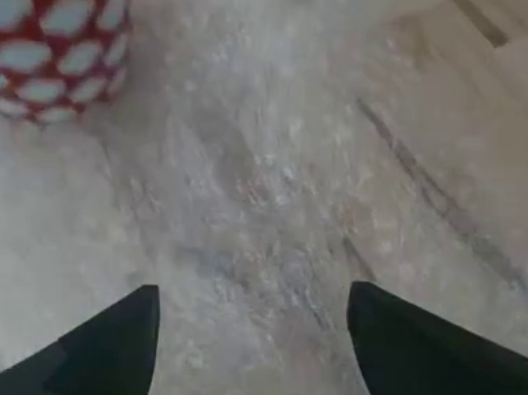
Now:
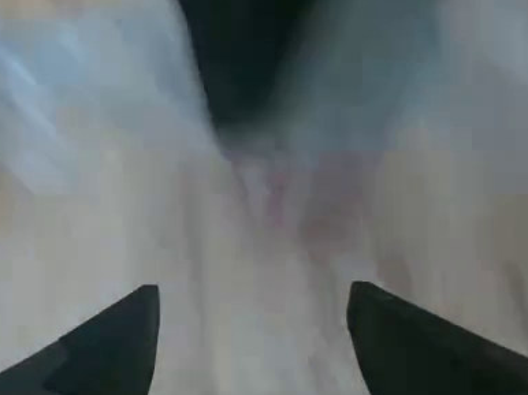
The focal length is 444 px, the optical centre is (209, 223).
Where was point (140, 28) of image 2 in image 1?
out of view
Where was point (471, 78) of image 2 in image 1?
out of view
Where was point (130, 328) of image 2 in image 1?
on the gripper
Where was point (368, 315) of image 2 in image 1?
on the gripper
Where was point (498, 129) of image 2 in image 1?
out of view
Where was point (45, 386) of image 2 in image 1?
on the gripper
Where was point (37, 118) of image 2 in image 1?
out of view
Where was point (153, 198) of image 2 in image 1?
out of view
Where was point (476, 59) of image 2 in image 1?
out of view
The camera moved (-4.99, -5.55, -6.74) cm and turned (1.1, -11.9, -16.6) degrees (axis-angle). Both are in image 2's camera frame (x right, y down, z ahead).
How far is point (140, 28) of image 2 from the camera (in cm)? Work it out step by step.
In image 1: out of view, so can't triangulate
Depth by eye ≈ 31.9 cm
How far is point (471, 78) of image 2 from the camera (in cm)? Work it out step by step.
In image 1: out of view, so can't triangulate
Depth by eye ≈ 28.5 cm
